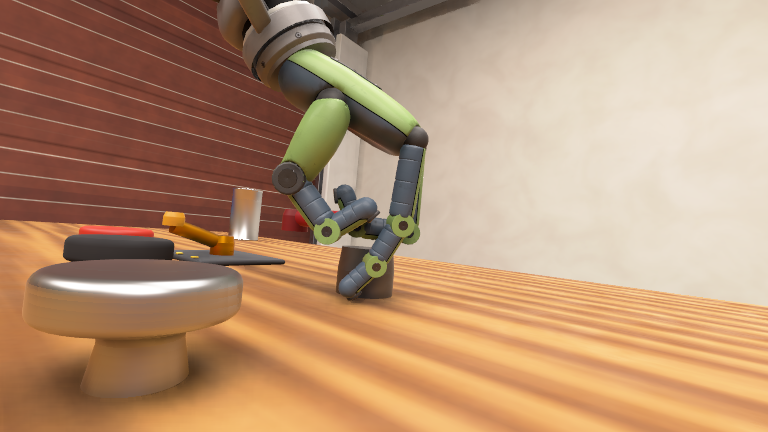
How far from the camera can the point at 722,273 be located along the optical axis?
2101 millimetres

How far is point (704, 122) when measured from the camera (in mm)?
2211

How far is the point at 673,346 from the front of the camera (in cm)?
19.4

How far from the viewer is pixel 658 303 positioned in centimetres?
36.3

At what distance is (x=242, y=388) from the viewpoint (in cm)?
10.2

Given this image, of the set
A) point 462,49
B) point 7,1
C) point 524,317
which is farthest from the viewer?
point 462,49

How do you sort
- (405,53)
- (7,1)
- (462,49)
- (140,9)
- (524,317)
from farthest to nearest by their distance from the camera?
(405,53), (462,49), (140,9), (7,1), (524,317)

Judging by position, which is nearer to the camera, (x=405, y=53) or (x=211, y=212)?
(x=211, y=212)

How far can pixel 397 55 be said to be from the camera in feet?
12.402

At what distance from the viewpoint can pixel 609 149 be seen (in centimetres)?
251.1

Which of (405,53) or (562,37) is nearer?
(562,37)

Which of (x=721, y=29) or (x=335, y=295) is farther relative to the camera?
(x=721, y=29)

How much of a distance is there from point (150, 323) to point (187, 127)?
3.377 metres

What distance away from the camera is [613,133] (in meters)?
2.505

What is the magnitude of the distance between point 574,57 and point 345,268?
3.123 m

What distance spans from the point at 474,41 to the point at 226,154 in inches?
98.17

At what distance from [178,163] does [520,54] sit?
2.985 m

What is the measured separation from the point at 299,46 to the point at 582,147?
286.3 cm

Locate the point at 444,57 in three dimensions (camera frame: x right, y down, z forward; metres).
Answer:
(0.585, -1.532, 3.418)

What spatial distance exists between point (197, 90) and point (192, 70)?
16.1cm

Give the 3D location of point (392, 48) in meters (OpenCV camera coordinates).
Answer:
(0.092, -1.814, 3.832)

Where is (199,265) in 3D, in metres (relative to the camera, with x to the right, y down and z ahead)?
(-0.062, 0.017, 0.119)

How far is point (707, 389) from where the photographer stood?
13.4 cm
